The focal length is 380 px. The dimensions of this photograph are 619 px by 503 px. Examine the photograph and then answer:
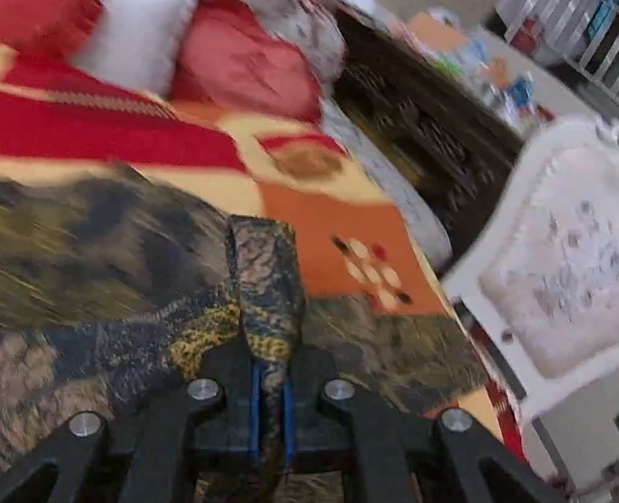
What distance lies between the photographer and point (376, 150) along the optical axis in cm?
106.1

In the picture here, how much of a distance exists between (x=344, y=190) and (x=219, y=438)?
0.529 metres

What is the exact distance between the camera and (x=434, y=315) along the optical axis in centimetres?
50.3

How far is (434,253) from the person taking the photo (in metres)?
0.835

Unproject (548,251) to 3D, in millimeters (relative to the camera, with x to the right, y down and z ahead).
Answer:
(455, 11, 614)

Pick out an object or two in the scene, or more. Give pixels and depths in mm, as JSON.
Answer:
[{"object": "white upholstered chair", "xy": [582, 277], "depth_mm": 572}, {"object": "dark carved cabinet", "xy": [427, 140], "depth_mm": 1085}, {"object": "patchwork blanket", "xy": [106, 140], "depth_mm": 314}, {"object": "white pillow", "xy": [135, 29], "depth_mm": 570}]

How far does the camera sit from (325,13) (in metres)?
1.009

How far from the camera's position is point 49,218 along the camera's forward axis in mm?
223

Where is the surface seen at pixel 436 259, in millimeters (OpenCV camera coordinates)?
(294, 22, 839)

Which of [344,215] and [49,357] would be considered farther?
[344,215]

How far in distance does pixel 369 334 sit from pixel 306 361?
0.272 m

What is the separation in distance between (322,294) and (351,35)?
1.180m

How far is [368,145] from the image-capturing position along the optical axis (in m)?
1.050

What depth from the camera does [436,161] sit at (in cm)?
107.3

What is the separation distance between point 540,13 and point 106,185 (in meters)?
2.463

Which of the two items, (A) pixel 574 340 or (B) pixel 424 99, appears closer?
(A) pixel 574 340

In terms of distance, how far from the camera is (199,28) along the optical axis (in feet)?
2.371

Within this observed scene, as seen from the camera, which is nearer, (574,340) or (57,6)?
(57,6)
